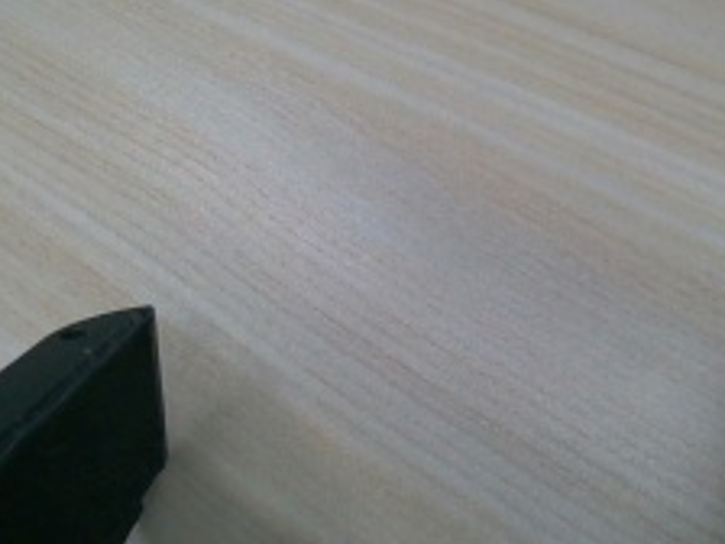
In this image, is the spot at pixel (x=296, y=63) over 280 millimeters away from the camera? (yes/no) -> No.
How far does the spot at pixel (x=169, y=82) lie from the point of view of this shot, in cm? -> 13.6 centimeters.
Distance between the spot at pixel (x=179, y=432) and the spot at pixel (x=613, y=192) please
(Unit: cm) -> 8.0 centimeters.
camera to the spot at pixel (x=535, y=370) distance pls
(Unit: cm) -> 10.4 centimeters.
